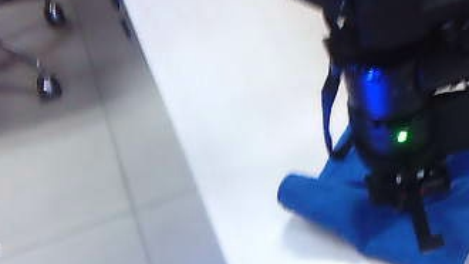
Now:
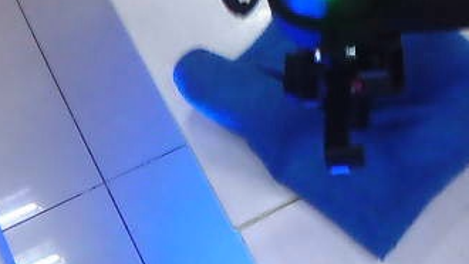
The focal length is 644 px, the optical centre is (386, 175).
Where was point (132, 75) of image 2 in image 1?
out of view
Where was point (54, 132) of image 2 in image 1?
out of view
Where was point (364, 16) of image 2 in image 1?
moved
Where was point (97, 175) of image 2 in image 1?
out of view
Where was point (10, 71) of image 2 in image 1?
out of view
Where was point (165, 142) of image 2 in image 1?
out of view
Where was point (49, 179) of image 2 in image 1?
out of view
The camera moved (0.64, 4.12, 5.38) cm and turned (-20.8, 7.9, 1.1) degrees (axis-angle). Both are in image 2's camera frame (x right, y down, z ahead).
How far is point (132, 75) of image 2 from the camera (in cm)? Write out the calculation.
In image 1: out of view, so can't triangulate
Depth ≈ 121.7 cm
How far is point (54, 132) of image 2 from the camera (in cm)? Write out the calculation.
In image 1: out of view, so can't triangulate
Depth ≈ 116.5 cm
